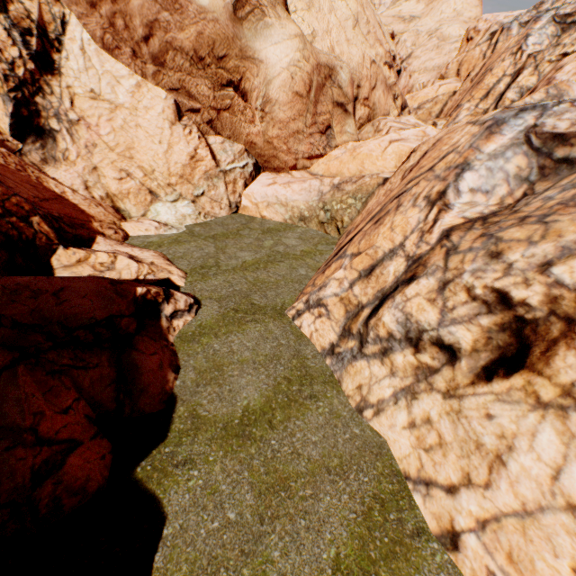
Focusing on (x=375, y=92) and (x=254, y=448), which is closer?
(x=254, y=448)

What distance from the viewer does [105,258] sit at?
1000cm

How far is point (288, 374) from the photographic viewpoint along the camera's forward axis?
24.3 feet

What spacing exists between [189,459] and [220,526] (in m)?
1.25

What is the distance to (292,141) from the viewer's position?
58.5 feet

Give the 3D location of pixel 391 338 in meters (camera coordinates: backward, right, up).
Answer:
(-6.20, 2.24, -1.10)

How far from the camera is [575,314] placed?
13.1 ft

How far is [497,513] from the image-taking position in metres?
4.45

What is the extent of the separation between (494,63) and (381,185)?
23137mm

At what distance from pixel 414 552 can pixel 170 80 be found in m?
20.0

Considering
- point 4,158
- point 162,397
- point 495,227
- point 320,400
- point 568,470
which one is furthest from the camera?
point 4,158

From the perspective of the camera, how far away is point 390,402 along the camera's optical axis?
245 inches

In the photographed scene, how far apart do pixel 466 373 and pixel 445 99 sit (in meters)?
39.5

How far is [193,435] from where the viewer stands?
5.82m

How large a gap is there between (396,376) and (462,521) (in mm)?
2502

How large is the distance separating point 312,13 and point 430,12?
52984mm

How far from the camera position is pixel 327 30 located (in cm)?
1912

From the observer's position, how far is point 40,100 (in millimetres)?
12930

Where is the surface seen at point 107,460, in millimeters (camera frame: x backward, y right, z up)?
(-5109, -3201, -3058)

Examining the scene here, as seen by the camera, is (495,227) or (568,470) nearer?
(568,470)

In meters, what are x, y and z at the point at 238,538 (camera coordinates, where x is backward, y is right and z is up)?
(-4.55, -0.78, -3.96)

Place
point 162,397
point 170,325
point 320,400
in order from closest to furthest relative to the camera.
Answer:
1. point 162,397
2. point 320,400
3. point 170,325

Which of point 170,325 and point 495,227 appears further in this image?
point 170,325
